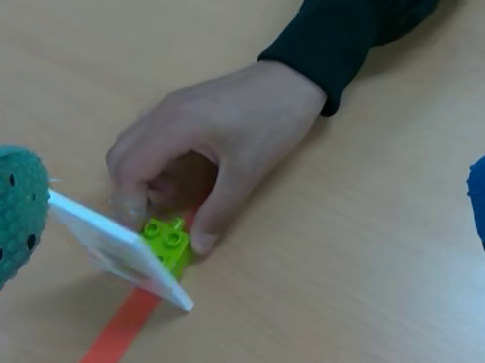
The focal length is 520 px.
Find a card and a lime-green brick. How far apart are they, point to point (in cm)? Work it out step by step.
Card: at (121, 247), depth ~ 25.9 cm
Lime-green brick: at (164, 244), depth ~ 32.6 cm
Offset across the image ~ 1.1 cm
Depth offset = 32.6 - 25.9 = 6.7 cm
Total distance = sqrt(offset across the image**2 + depth offset**2) = sqrt(1.1**2 + 6.7**2) = 6.8 cm
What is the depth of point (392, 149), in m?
0.365
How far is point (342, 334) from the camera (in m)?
0.304
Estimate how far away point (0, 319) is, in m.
0.325
